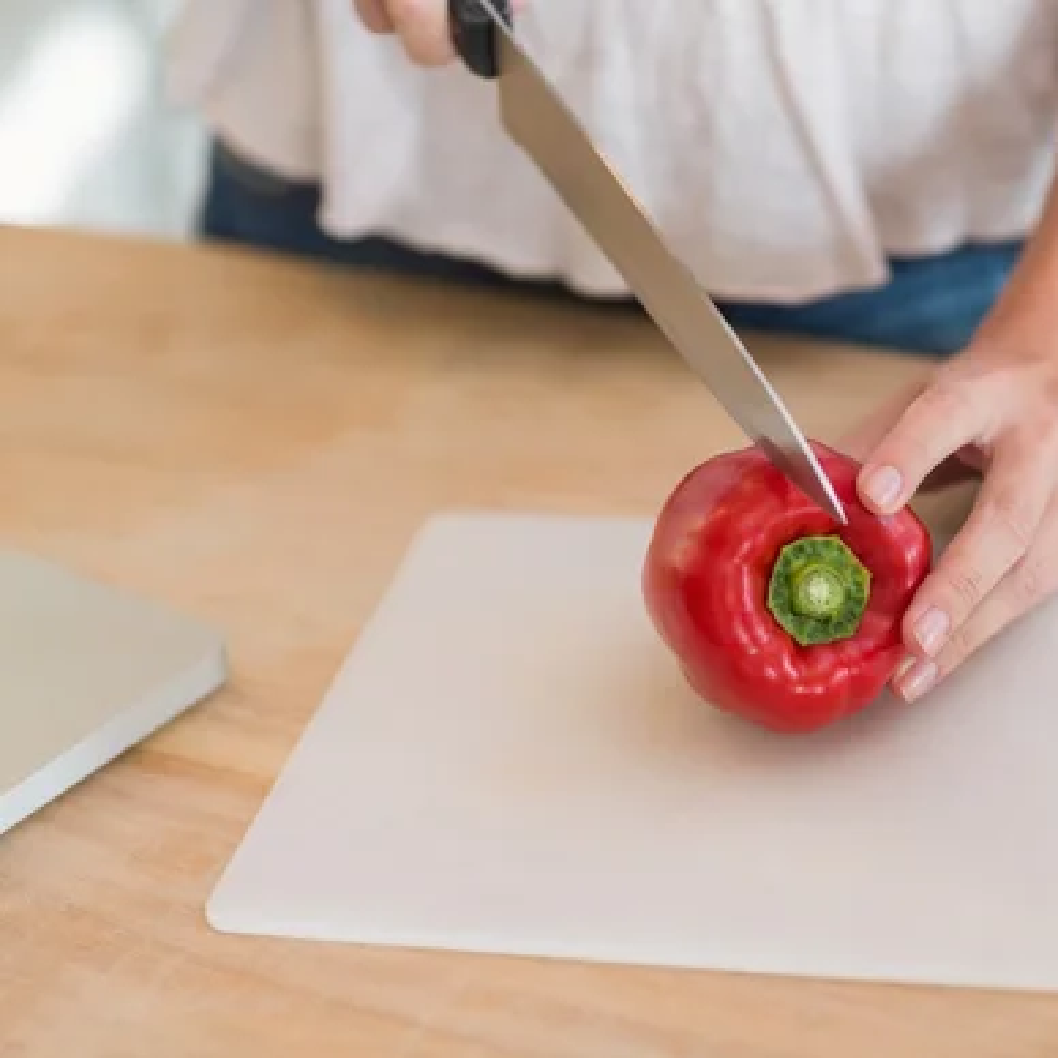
How far is the red bell pepper located at column 781, row 590 away from the white cutting board located at column 748, row 824? Answer in m. 0.08
Tell me the width of the red bell pepper located at column 781, row 590 in the real world. Answer in m. 0.09
Check which of the white cutting board and the blue jeans is farther from the camera. blue jeans
Estimate the camera's range to the red bell pepper located at column 781, row 590. Answer in m. 1.01
